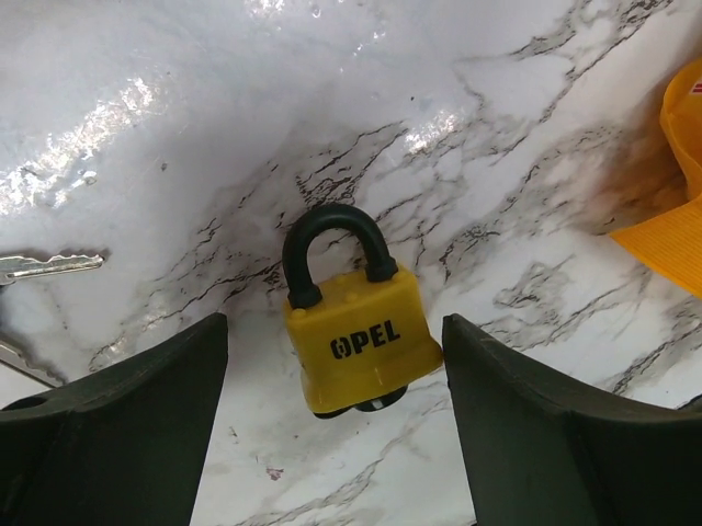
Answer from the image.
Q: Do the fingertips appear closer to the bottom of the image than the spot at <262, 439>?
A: no
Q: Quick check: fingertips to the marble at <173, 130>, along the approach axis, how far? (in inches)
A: 1.1
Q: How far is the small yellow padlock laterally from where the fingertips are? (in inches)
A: right by 0.4
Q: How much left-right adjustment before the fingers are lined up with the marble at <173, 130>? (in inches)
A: left by 1.8
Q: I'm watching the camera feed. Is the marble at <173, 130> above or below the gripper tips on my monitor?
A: above
